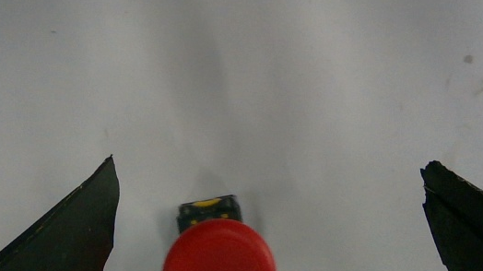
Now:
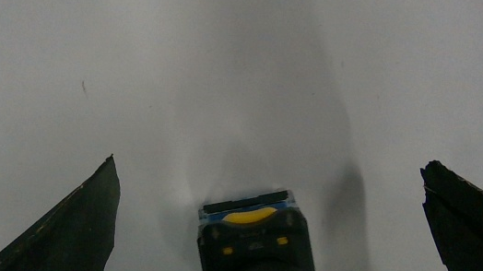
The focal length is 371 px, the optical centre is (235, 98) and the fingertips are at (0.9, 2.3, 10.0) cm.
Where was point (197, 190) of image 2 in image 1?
[178, 195]
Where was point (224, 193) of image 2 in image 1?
[197, 196]
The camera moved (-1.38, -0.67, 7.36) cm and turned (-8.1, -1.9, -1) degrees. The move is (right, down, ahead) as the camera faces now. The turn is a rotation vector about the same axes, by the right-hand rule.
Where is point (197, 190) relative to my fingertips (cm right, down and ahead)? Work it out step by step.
Same point in image 1: (178, 195)
Lens distortion: small
Corrected for the turn = (178, 195) rotated by (8.1, 1.9, 1) degrees = (191, 139)
Disparity in y = 139 - 190 = -51 px
Pixels from centre = 139 - 98 = 41 px
Depth = (focal length × move down - pixels from centre × move ahead) / disparity = (371 × (-0.67) - 41 × 7.36) / (-51) = (-248.57 - 301.76) / (-51) = -550.33 / (-51) = 10.8 cm
Right of the camera = (x - centre x) × depth / focal length = (197 - 235) × 10.8 / 371 = -1.1 cm
Down from the camera = (y - centre y) × depth / focal length = (190 - 98) × 10.8 / 371 = 2.7 cm
Offset = (right, down, depth) - fingertips = (-1.1, 2.7, 10.8) - (0.9, 2.3, 10.0) = (-2.0, 0.4, 0.8) cm
Would closing now pinch that exact spot? yes
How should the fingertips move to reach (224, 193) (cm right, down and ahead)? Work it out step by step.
Same point in image 1: (197, 196)
Lens distortion: small
Corrected for the turn = (197, 196) rotated by (8.1, 1.9, 1) degrees = (209, 141)
Disparity in y = 141 - 193 = -52 px
Pixels from centre = 141 - 98 = 43 px
Depth = (focal length × move down - pixels from centre × move ahead) / disparity = (371 × (-0.67) - 43 × 7.36) / (-52) = (-248.57 - 316.48) / (-52) = -565.05 / (-52) = 10.9 cm
Right of the camera = (x - centre x) × depth / focal length = (224 - 235) × 10.9 / 371 = -0.3 cm
Down from the camera = (y - centre y) × depth / focal length = (193 - 98) × 10.9 / 371 = 2.8 cm
Offset = (right, down, depth) - fingertips = (-0.3, 2.8, 10.9) - (0.9, 2.3, 10.0) = (-1.2, 0.5, 0.9) cm
Would closing now pinch that exact spot? yes
